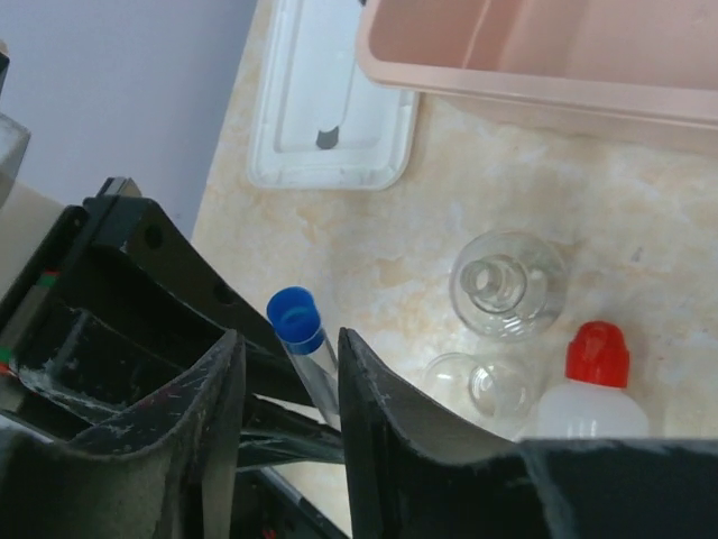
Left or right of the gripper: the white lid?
right
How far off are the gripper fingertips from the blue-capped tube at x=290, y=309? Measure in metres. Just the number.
0.030
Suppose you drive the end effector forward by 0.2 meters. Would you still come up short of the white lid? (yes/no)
Yes.
